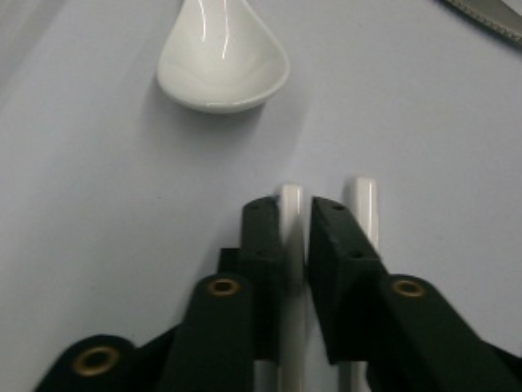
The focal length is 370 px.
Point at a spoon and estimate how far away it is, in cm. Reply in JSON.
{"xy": [223, 69], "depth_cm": 13.0}
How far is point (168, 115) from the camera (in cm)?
13.4
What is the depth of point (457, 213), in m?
0.12
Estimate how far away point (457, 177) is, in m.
0.13
